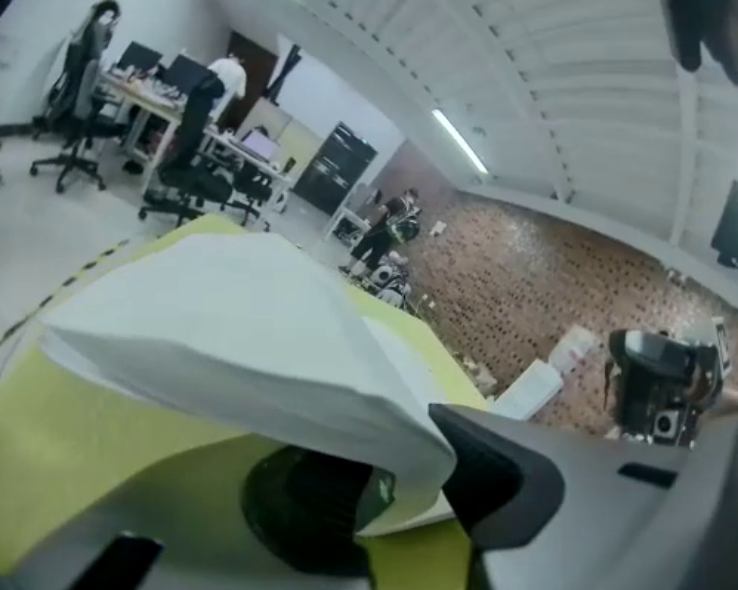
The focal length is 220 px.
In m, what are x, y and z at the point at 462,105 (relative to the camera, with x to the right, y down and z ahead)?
(1.183, -2.574, 2.312)

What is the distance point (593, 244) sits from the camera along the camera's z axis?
1.775 meters

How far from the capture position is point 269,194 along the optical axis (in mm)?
2492

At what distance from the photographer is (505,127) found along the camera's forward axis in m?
2.120

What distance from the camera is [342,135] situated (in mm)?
6703

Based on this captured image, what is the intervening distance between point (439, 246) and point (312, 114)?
6.097 m

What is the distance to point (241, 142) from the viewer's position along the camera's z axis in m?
1.803

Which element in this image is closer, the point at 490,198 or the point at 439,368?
the point at 439,368

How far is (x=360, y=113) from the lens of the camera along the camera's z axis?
20.939 ft

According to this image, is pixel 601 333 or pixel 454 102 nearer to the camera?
pixel 601 333

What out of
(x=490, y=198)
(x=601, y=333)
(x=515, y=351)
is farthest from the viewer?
(x=490, y=198)

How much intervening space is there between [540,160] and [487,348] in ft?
8.400

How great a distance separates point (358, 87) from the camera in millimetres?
2821

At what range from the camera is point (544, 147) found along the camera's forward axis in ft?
5.790

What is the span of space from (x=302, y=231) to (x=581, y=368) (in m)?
4.395

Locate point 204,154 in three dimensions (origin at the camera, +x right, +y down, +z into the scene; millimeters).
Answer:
(-1057, -872, 1135)

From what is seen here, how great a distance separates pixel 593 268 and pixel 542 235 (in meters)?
0.840
